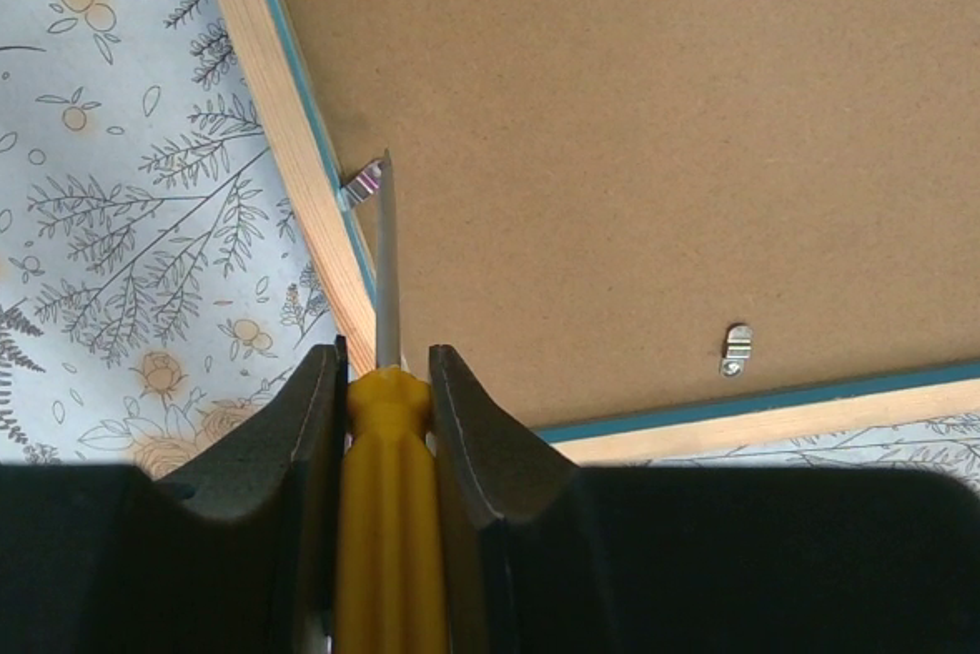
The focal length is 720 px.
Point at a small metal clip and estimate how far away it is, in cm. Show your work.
Position in the image: (360, 187)
Edge pixels: (341, 205), (381, 168)
Apparent size = √((381 − 341)² + (205 − 168)²) = 54 px
Actual size ≈ 1.9 cm
Depth = focal length × actual size ÷ apparent size = 720 × 1.9 ÷ 54 = 25.3 cm
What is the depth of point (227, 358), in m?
0.285
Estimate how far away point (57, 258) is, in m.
0.271
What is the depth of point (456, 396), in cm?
10.9
